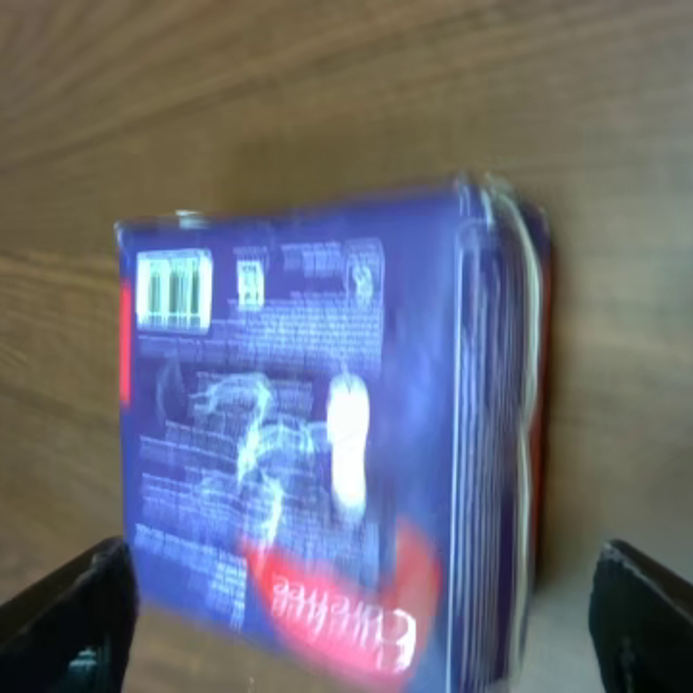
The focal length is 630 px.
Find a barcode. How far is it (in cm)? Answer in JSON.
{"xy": [176, 272], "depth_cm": 17.8}
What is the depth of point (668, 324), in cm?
15.8
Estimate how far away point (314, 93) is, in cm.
21.4
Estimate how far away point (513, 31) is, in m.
0.176
